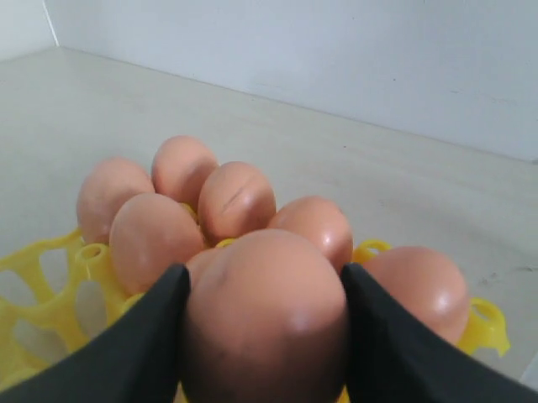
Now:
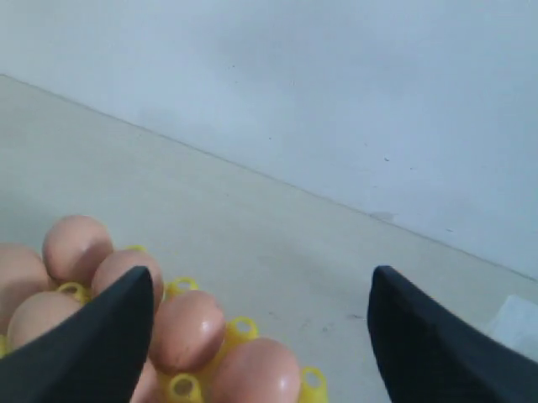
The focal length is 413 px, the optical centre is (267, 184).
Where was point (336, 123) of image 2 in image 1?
[480, 43]
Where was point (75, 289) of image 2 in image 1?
[183, 207]
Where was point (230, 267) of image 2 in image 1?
[352, 214]
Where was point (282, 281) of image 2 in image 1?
[418, 228]
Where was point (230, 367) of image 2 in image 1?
hidden
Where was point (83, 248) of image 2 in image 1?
[190, 168]
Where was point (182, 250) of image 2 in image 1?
[296, 198]
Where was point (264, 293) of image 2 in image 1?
[396, 239]
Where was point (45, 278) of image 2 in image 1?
[152, 192]
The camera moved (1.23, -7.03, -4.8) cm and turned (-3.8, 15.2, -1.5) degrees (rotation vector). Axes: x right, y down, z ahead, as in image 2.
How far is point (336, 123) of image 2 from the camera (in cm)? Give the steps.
Same point in image 1: (480, 43)
Lens distortion: small
Without the rotation = (480, 43) rotated by (3.8, -15.2, 1.5) degrees = (362, 30)
Parallax in y = 30 - 123 = -93 px
Pixels from centre = 30 - 184 = -154 px
Depth = (focal length · move down - pixels from centre · move ahead) / parallax = (413 · (-7.03) - (-154) · (-4.8)) / (-93) = (-2903.39 - 739.2) / (-93) = -3642.59 / (-93) = 39.2 cm
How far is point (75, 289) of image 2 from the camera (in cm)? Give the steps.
Same point in image 1: (183, 207)
Lens distortion: small
Without the rotation = (183, 207) rotated by (3.8, -15.2, 1.5) degrees = (59, 176)
Parallax in y = 176 - 289 = -113 px
Pixels from centre = 176 - 184 = -8 px
Depth = (focal length · move down - pixels from centre · move ahead) / parallax = (413 · (-7.03) - (-8) · (-4.8)) / (-113) = (-2903.39 - 38.4) / (-113) = -2941.79 / (-113) = 26.0 cm
